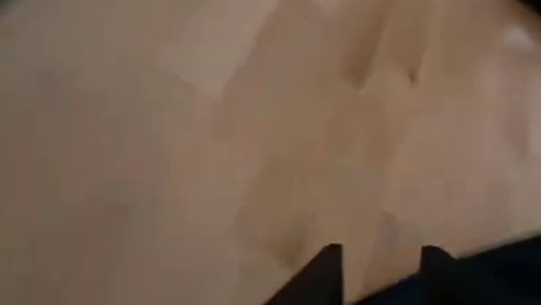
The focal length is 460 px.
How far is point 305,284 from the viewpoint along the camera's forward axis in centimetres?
8.1

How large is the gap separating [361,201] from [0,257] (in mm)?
198

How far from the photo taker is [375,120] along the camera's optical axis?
339 millimetres

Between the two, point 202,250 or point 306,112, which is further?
point 306,112

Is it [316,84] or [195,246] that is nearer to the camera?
[195,246]

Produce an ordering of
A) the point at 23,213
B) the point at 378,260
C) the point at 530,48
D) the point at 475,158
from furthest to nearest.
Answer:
the point at 530,48 → the point at 475,158 → the point at 378,260 → the point at 23,213

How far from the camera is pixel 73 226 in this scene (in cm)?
22.9

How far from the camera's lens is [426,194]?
325mm

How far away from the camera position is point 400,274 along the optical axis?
28.4 cm

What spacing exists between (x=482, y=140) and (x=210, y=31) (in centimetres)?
24.0

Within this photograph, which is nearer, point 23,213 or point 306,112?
point 23,213

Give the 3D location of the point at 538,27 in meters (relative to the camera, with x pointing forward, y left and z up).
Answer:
(0.513, -0.317, 0.149)

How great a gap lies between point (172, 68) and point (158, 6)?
4.7 centimetres

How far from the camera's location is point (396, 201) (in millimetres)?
311

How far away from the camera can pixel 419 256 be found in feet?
0.971

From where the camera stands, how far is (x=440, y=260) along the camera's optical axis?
0.293 ft

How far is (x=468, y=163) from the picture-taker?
0.358 metres

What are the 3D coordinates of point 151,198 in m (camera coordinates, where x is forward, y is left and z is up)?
(0.249, 0.061, -0.024)

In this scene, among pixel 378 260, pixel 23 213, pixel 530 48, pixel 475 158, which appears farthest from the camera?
pixel 530 48

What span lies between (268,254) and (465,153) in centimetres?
20.1

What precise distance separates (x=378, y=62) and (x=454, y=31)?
0.400ft

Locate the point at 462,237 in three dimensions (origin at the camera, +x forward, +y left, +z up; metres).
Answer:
(0.318, -0.142, -0.062)

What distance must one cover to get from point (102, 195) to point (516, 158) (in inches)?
13.24
